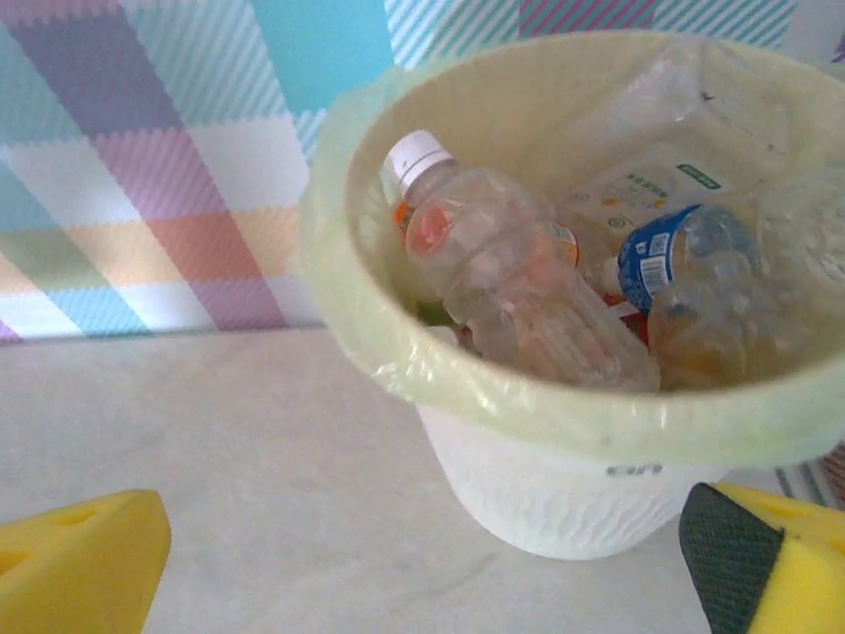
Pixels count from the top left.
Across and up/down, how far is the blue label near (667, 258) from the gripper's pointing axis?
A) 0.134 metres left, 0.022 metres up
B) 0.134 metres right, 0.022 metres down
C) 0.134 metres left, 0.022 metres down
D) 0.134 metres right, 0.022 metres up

B)

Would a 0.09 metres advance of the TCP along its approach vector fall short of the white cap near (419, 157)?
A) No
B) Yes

B)

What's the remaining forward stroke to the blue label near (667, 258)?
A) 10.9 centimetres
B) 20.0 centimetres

B)

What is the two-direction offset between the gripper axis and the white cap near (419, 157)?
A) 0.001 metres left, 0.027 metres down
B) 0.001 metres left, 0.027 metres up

B)

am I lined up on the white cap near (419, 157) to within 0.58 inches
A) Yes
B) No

B)

